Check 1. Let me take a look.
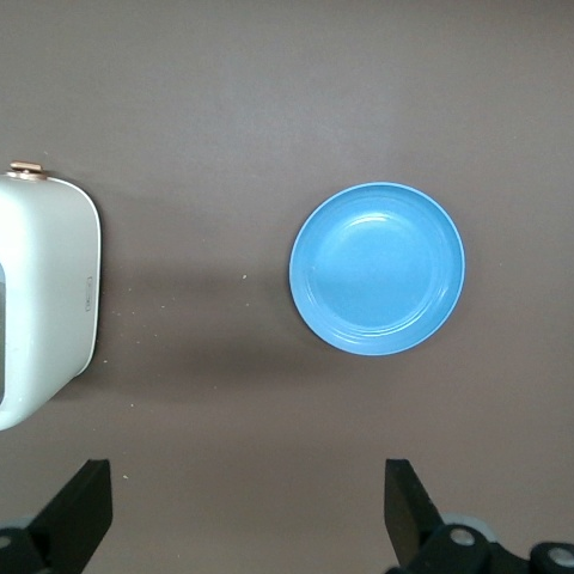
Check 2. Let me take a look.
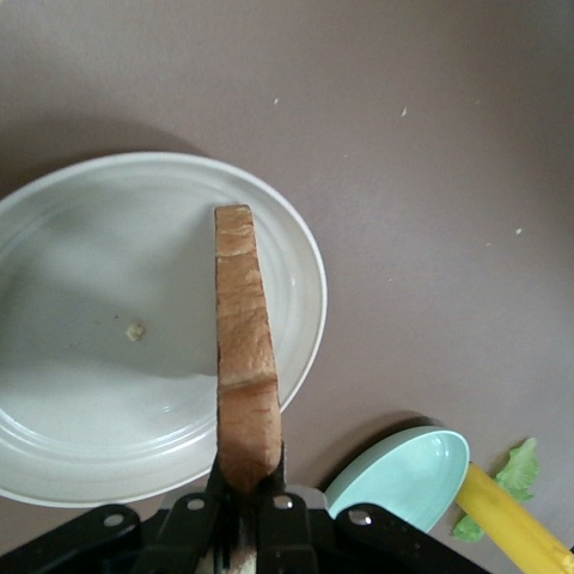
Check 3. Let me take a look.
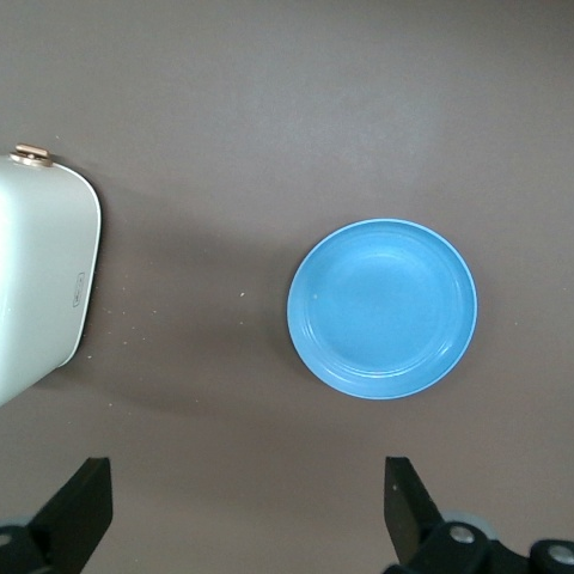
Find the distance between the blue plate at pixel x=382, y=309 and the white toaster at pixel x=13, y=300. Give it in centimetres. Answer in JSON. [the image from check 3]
{"answer_cm": 35.5}
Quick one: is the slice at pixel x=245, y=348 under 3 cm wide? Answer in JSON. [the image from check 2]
{"answer": true}
